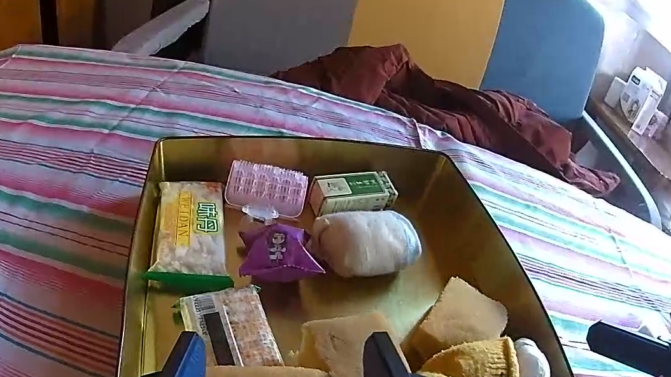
Suppose you trimmed away the left half of the picture. Would most of the yellow snack pack remain? no
If a scanner read this picture from top to bottom, which of the purple packet located at (280, 251) or the pink hair roller would get scanned first? the pink hair roller
